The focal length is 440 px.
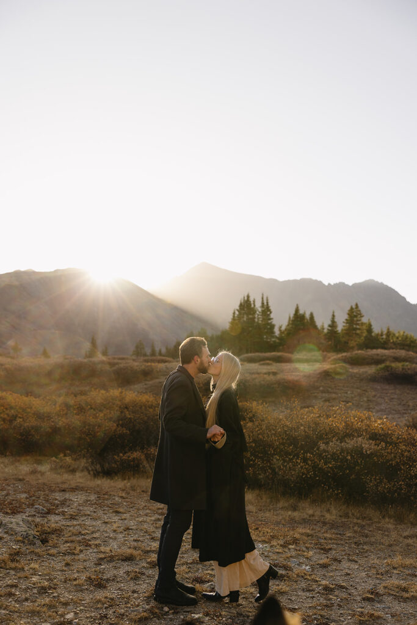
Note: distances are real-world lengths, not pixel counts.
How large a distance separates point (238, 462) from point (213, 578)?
1.88m

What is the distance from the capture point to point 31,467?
11695mm

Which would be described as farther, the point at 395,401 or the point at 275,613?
the point at 395,401

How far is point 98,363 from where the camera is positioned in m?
32.1

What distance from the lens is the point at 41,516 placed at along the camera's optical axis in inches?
291

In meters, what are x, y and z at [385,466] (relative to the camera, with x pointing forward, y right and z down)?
(9.39, 3.79, 3.30)

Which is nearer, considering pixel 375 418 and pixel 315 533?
pixel 315 533

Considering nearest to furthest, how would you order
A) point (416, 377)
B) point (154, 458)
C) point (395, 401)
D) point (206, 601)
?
point (206, 601) → point (154, 458) → point (395, 401) → point (416, 377)

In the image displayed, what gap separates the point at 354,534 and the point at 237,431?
4.73 m

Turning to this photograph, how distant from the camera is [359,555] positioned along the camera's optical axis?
639 cm

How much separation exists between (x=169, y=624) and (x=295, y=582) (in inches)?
74.5

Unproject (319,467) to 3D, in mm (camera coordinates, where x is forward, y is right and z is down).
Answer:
(9648, 2431, 3405)

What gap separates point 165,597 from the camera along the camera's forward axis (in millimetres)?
4219

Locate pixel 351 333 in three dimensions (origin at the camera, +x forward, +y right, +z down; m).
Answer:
(55.62, 18.20, 2.67)

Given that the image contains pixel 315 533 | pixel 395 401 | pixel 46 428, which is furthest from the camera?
pixel 395 401

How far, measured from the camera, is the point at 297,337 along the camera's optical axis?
187ft

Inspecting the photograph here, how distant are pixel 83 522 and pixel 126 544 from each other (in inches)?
54.2

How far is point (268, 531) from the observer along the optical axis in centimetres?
721

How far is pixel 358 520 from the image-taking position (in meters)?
8.29

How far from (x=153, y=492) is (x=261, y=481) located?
20.1 feet

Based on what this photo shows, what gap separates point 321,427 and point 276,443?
4.48 feet

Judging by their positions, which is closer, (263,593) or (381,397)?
(263,593)

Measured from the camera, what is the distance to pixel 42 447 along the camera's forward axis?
1428 cm
